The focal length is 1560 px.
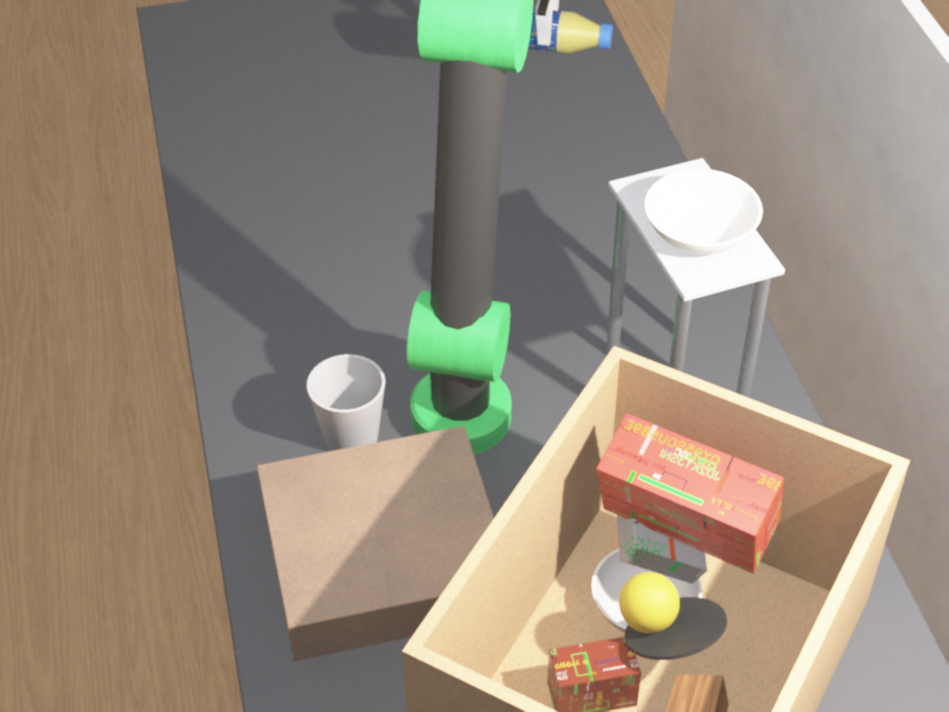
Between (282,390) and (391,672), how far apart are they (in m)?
0.40

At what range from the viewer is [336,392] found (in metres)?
1.73

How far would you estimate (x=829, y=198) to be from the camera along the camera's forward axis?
207.2 centimetres

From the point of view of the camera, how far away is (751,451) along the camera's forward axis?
4.957ft

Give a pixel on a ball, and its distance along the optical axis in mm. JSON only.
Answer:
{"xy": [649, 603], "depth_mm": 1440}

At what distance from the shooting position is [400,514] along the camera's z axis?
1.59m

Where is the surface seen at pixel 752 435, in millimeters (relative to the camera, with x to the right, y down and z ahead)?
(267, 76, 1495)

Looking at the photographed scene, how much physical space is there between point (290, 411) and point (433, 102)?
589 mm

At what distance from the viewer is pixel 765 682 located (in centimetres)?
151.7

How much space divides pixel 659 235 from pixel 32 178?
6.646 ft

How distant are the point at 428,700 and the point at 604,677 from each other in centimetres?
20.5

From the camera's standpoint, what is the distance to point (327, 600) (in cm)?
151.9

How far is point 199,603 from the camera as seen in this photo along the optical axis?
8.230 ft

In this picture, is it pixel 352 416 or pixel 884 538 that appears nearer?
pixel 884 538

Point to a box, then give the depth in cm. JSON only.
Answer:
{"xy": [593, 677], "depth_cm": 145.4}

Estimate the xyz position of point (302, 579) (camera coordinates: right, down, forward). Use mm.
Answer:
(-169, 220, 1536)

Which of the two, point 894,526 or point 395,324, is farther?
point 894,526

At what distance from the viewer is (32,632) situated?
2474 mm

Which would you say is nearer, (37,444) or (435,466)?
(435,466)
